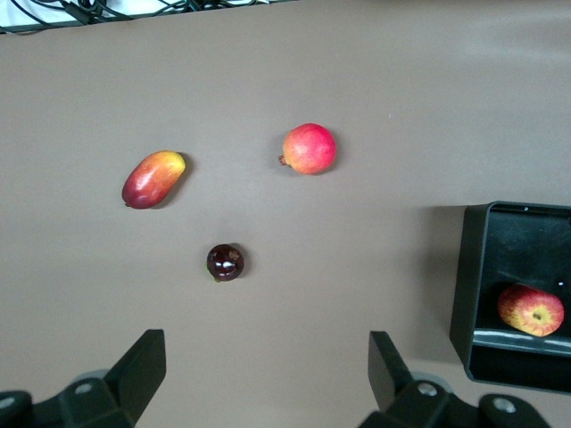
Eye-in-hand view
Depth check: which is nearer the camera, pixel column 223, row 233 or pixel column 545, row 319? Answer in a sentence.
In the depth comparison of pixel column 223, row 233 and pixel column 545, row 319, the closer one is pixel column 545, row 319.

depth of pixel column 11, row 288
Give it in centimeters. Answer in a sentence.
Pixel column 11, row 288 lies at roughly 66.4 cm from the camera.

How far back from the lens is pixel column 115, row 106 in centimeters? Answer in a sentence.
The scene depth at pixel column 115, row 106 is 60.6 cm.

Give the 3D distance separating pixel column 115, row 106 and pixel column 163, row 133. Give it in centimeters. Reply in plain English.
Straight-line distance, pixel column 115, row 106 to pixel column 163, row 133: 10.3 cm.

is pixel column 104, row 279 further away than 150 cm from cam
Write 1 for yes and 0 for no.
0

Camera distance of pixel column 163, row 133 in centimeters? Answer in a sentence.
Seen from the camera, pixel column 163, row 133 lies at a depth of 59.7 cm.

